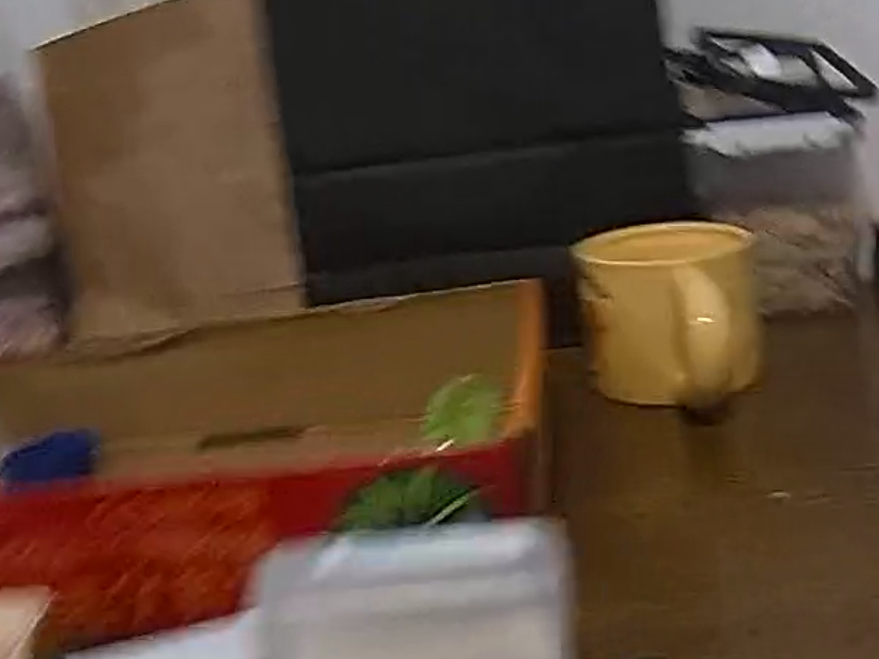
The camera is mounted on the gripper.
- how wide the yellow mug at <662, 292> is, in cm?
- 8.8 centimeters
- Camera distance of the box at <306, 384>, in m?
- 0.576 meters
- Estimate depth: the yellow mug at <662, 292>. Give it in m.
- 0.510 meters
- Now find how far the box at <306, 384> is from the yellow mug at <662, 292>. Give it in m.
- 0.192 meters
